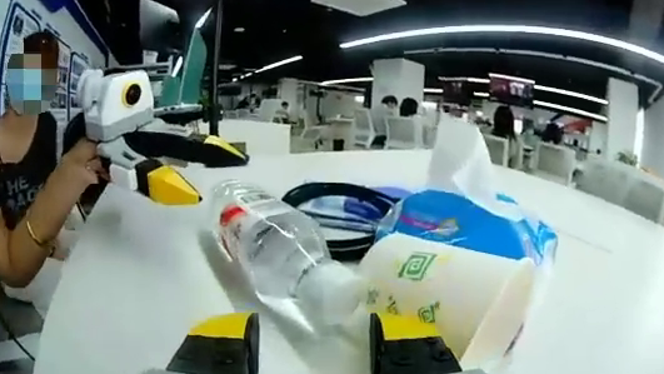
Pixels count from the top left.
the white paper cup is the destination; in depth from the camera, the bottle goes closer
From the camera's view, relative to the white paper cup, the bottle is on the left.
